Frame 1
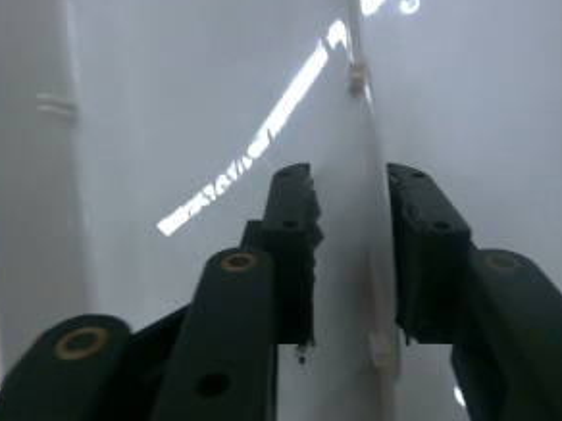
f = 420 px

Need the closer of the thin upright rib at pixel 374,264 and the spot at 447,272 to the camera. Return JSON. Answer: {"value": "spot at 447,272"}
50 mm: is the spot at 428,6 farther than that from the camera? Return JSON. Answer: {"value": true}
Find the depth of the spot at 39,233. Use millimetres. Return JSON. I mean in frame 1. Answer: {"value_mm": 125}
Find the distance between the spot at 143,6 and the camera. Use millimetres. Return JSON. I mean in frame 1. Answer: {"value_mm": 126}
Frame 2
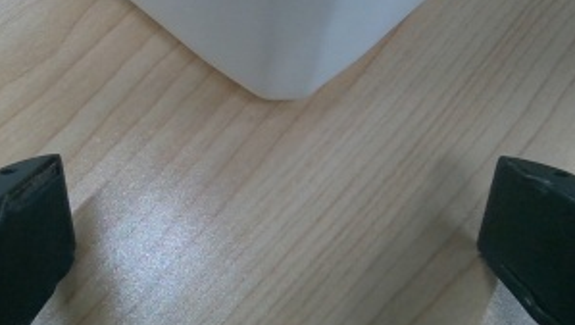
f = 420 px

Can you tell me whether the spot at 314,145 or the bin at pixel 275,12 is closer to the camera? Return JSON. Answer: {"value": "bin at pixel 275,12"}
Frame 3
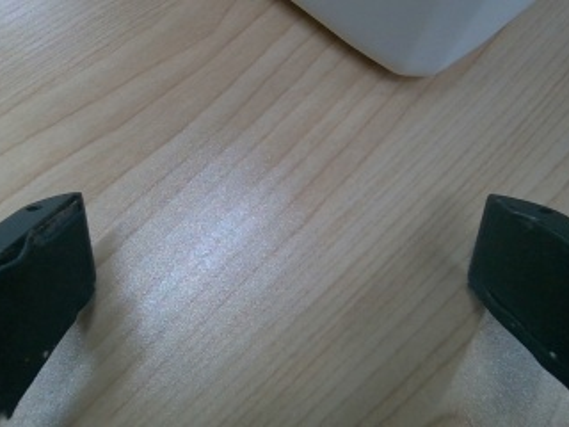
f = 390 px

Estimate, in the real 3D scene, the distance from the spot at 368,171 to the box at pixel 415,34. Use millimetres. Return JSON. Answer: {"value_mm": 39}
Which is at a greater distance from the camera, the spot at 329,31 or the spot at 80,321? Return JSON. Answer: {"value": "spot at 329,31"}
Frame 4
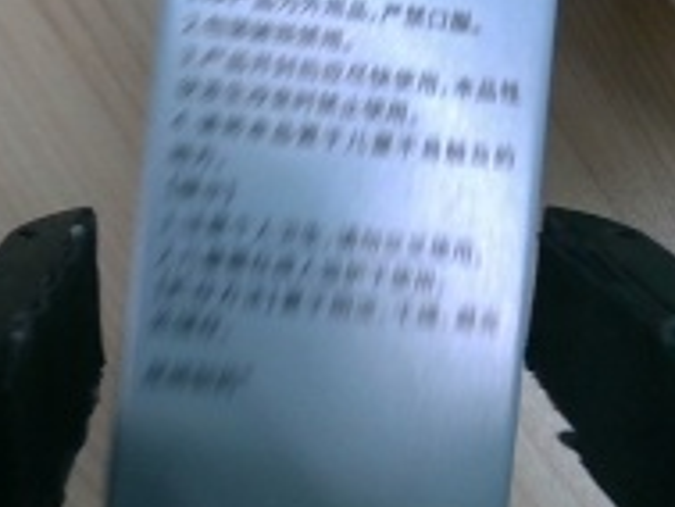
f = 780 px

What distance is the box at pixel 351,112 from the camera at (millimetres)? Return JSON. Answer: {"value_mm": 90}
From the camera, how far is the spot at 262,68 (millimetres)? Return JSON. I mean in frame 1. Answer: {"value_mm": 123}
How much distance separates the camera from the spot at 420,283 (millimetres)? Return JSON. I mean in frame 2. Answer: {"value_mm": 99}
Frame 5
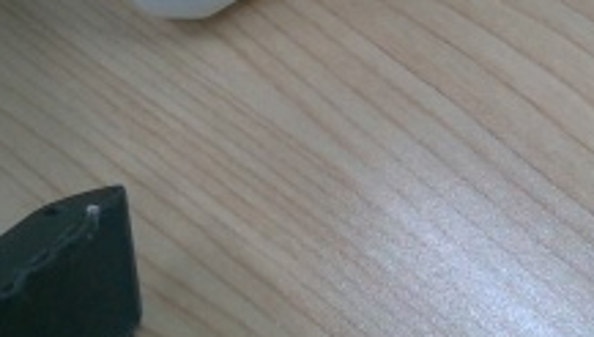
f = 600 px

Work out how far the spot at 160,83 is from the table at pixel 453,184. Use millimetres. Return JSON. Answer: {"value_mm": 61}
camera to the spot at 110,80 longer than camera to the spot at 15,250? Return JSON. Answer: {"value": true}
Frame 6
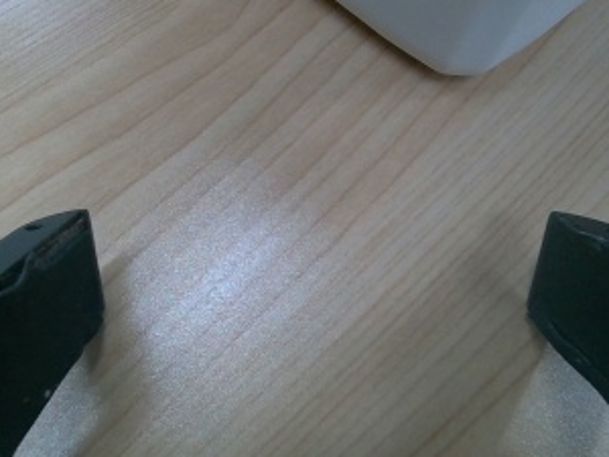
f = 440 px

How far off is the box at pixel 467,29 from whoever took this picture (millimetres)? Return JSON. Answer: {"value_mm": 106}
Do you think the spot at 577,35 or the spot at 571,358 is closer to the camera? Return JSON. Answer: {"value": "spot at 571,358"}
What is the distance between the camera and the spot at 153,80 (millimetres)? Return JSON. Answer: {"value_mm": 121}
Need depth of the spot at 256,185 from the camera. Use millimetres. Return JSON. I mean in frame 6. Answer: {"value_mm": 110}
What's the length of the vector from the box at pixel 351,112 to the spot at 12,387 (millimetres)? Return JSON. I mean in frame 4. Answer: {"value_mm": 47}
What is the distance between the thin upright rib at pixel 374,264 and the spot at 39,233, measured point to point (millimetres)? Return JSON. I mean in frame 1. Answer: {"value_mm": 95}
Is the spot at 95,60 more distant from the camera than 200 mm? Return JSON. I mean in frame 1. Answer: {"value": false}
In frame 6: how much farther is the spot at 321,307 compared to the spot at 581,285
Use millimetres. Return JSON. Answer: {"value_mm": 22}
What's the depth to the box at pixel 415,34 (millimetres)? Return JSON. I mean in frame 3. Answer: {"value_mm": 107}
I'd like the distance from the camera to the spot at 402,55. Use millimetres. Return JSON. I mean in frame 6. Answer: {"value_mm": 130}
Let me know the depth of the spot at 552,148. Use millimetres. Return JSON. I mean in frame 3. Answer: {"value_mm": 123}
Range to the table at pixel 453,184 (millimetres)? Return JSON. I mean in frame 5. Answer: {"value_mm": 105}
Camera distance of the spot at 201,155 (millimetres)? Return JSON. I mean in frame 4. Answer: {"value_mm": 83}
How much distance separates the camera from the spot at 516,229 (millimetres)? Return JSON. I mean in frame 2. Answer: {"value_mm": 82}
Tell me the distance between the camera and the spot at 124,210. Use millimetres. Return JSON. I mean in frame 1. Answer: {"value_mm": 133}
